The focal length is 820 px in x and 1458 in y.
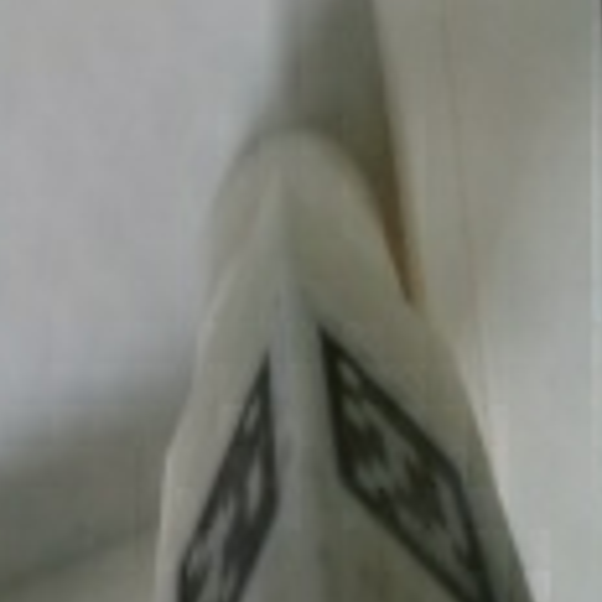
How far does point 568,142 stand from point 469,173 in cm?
1.3

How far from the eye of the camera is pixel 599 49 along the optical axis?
11.2cm

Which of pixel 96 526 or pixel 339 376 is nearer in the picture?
pixel 339 376

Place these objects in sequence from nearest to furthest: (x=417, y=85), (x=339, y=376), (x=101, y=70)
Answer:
(x=339, y=376), (x=417, y=85), (x=101, y=70)

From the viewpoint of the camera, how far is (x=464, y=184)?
11.6cm

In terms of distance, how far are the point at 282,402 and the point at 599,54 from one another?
0.056m

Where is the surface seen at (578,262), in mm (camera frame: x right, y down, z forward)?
(40, -3, 119)

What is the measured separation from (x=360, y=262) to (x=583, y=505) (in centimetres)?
4.2

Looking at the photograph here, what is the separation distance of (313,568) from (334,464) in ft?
0.040

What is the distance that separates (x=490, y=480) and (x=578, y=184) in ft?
0.094

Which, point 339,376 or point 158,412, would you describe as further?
point 158,412

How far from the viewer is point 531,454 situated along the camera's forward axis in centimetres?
12.5

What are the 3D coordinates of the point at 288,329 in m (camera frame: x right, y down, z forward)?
(-0.001, 0.002, 0.092)

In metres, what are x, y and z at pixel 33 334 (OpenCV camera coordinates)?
(-0.048, 0.003, 0.145)

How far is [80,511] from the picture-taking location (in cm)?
15.3

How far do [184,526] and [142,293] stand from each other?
48 millimetres

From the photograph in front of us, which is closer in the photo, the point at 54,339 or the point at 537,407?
the point at 537,407

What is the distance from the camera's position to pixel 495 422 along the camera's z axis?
124mm

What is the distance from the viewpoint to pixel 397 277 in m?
0.133

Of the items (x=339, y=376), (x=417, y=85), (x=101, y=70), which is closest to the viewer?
(x=339, y=376)

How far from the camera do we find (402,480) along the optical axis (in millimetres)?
85

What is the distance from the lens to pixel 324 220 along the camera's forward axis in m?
0.117

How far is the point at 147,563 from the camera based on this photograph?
0.481ft
